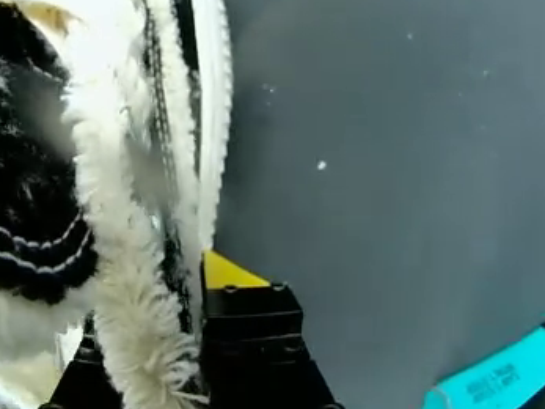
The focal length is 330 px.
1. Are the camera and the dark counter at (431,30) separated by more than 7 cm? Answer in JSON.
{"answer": true}
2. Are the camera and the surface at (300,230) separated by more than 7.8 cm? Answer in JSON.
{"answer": true}
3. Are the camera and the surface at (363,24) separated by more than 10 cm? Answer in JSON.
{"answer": true}
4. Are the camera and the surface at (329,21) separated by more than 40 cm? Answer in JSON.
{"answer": false}
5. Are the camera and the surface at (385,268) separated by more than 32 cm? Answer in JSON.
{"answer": false}
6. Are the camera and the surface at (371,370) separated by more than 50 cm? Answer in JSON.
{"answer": false}
